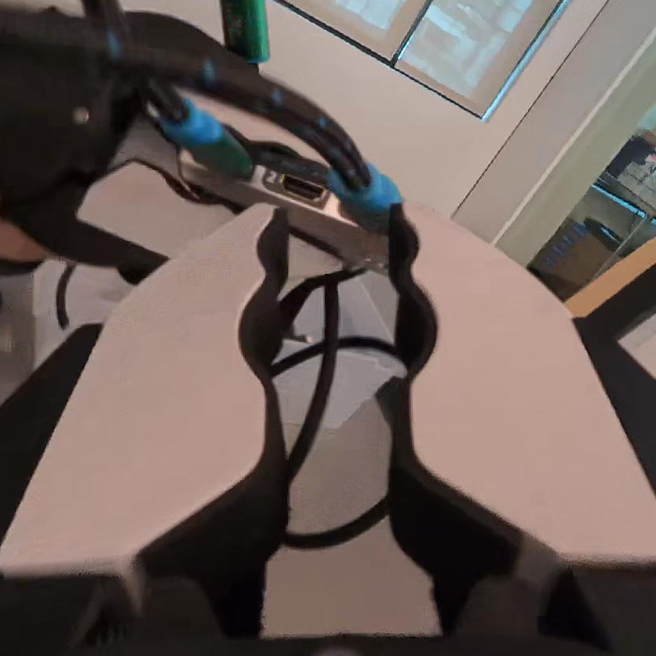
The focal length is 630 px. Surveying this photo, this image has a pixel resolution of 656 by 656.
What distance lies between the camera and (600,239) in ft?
12.229

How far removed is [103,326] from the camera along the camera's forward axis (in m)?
0.096

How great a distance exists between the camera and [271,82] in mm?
120

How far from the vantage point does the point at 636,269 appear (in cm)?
55.3

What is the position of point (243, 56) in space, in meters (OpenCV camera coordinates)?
(-0.030, -0.101, 0.222)

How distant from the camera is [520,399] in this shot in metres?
0.082

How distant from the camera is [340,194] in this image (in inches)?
6.07

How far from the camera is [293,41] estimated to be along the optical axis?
2900mm

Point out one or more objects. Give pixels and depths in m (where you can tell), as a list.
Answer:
- switch (303, 196)
- loose plug (242, 16): 0.213 m

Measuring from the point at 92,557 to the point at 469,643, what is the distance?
3.7 cm

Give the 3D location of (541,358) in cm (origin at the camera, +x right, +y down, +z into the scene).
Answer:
(3.0, 0.3, 8.8)

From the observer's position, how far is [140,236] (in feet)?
0.698
